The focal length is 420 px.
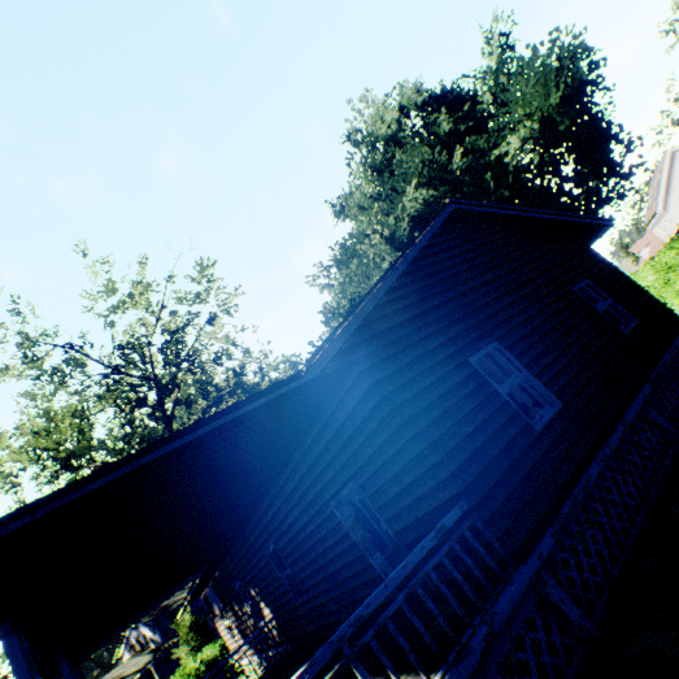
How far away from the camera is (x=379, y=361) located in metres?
6.52

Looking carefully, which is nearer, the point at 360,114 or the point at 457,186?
the point at 457,186

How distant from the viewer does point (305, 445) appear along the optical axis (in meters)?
8.05

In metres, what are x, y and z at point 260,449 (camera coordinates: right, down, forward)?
(-1.30, 1.81, 6.65)

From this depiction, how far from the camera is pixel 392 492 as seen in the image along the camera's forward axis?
659 cm

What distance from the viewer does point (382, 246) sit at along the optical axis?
3165 cm

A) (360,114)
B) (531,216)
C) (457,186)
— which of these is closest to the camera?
(531,216)

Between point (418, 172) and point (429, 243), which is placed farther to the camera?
point (418, 172)

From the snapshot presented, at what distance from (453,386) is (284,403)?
9.26 ft

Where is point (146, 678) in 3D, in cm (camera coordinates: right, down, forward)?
(-2181, 3820, 4476)

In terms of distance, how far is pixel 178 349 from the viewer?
26.7 meters

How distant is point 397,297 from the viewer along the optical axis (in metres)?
7.74

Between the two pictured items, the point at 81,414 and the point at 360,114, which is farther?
the point at 360,114

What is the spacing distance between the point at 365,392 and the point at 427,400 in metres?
0.96

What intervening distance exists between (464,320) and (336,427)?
10.5 ft

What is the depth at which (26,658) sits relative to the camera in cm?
474

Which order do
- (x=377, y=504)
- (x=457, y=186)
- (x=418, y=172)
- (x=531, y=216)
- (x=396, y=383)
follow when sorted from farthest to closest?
(x=418, y=172) → (x=457, y=186) → (x=531, y=216) → (x=377, y=504) → (x=396, y=383)

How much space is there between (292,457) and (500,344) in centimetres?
470

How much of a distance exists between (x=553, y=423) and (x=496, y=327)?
82.5 inches

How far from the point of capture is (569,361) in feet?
27.7

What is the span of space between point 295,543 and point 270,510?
1003 millimetres

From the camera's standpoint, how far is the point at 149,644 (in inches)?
1967

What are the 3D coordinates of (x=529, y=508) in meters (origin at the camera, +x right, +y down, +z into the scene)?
(2.59, 2.33, 5.76)
